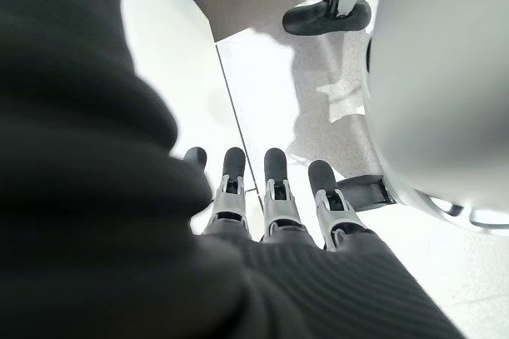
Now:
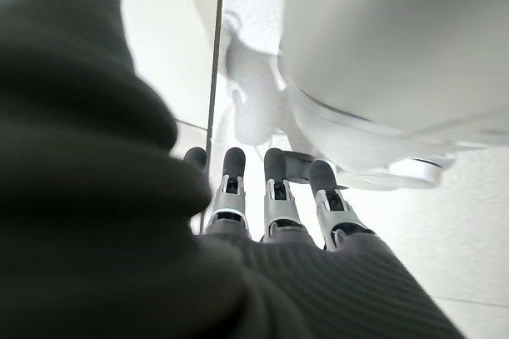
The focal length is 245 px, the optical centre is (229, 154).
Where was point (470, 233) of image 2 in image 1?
out of view
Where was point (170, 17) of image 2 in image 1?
[195, 94]
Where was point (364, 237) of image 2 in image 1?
on the gripper
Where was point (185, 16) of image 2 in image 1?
[204, 88]
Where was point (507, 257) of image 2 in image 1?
out of view
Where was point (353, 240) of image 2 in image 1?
on the gripper
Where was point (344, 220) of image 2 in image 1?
on the gripper
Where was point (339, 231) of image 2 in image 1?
on the gripper
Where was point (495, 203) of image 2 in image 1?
out of view
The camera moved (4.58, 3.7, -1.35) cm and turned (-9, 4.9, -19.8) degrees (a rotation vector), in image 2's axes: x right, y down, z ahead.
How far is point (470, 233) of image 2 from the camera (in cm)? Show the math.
Same point in image 1: out of view, so can't triangulate
Depth ≈ 44.6 cm
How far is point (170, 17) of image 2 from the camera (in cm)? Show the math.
Same point in image 1: (195, 94)
Lens distortion: small
Without the rotation = (195, 94) rotated by (9, -4.9, 19.8) degrees = (202, 38)
Disparity in x = 202 − 170 = 32 px
Pixels from centre = 202 − 229 = -27 px
Depth = (focal length × move right − pixels from centre × move ahead) / disparity = (245 × 4.58 − (-27) × (-1.35)) / 32 = (1122.1 − 36.45) / 32 = 1085.65 / 32 = 33.9 cm
